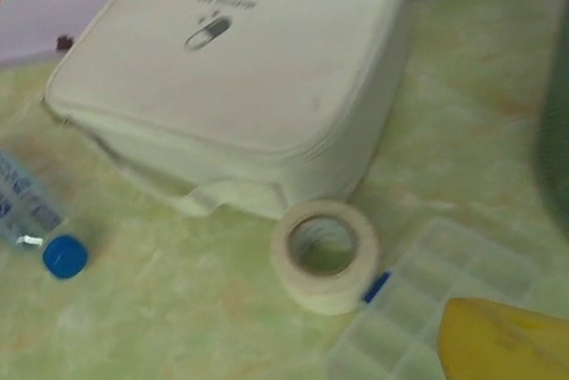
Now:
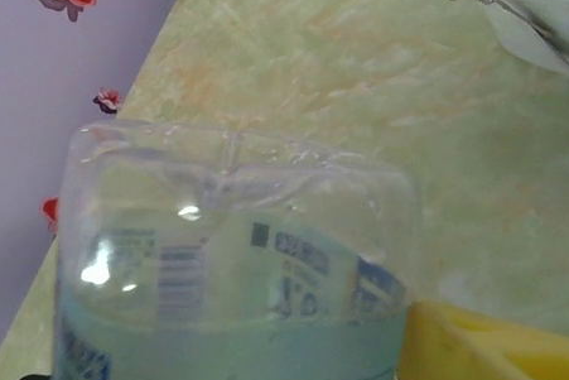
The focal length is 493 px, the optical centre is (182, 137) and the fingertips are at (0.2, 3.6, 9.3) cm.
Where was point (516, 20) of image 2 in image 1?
[87, 138]
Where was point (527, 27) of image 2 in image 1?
[93, 142]
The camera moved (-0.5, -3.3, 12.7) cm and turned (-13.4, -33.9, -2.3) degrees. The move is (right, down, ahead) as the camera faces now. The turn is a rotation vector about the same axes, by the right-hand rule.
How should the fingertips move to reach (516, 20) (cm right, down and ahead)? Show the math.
In image 1: (87, 138)
Lens distortion: small
Without the rotation = (87, 138) rotated by (13.4, 33.9, 2.3) degrees = (397, 15)
Shift in x = 397 - 516 = -119 px
Pixels from centre = 397 - 182 = 215 px
Depth = (focal length * move right - pixels from centre * move ahead) / shift = (493 * (-0.5) - 215 * 12.7) / (-119) = (-246.5 - 2730.5) / (-119) = -2977 / (-119) = 25.0 cm
Right of the camera: about 17.2 cm
Down from the camera: about -6.0 cm
From the fingertips = (right, down, depth) - fingertips = (17.2, -6.0, 25.0) - (0.2, 3.6, 9.3) = (17.0, -9.6, 15.7) cm
Between the fingers? no
